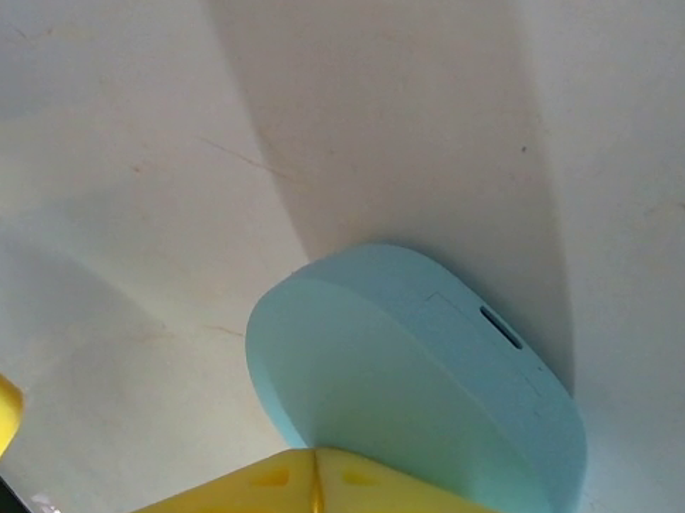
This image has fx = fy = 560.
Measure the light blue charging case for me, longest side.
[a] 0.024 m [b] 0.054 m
[b] 0.054 m

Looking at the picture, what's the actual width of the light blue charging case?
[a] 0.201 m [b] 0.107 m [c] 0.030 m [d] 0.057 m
[c] 0.030 m

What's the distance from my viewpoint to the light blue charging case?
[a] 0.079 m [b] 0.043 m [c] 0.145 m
[a] 0.079 m

